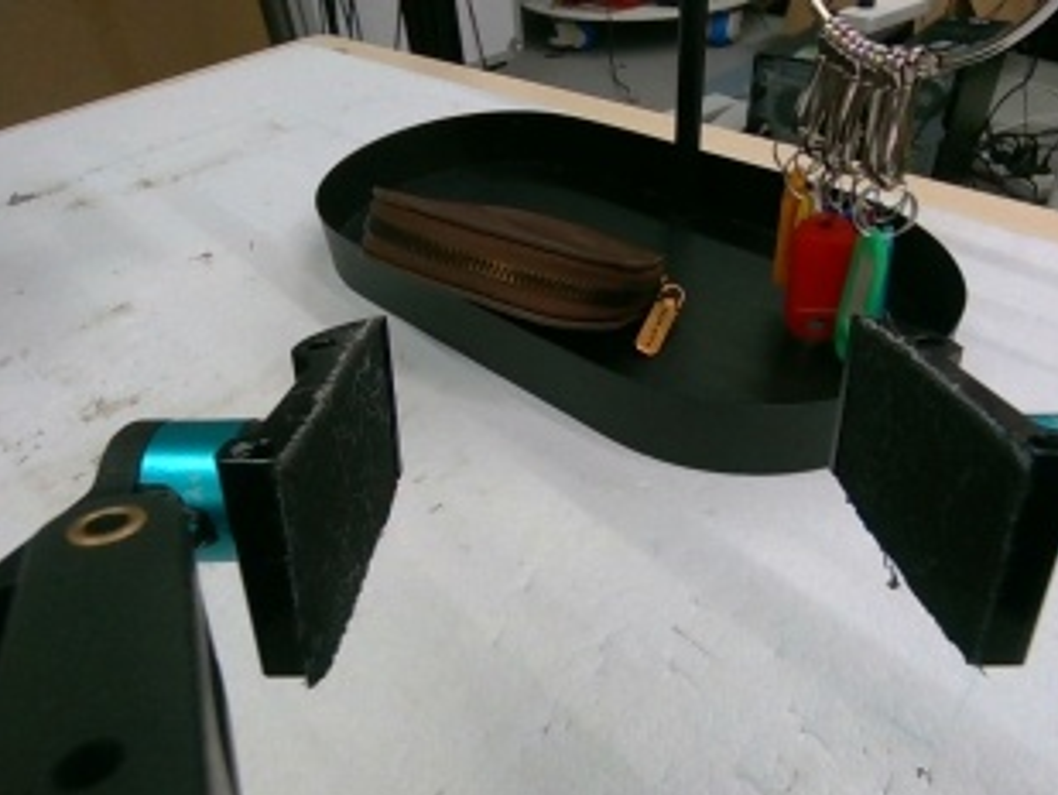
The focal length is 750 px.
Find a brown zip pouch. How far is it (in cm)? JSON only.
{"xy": [529, 265], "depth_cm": 25.8}
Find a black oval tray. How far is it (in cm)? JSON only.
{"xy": [720, 406], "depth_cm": 21.9}
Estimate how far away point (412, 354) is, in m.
0.297
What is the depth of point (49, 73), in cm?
156.3
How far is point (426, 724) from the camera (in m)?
0.182
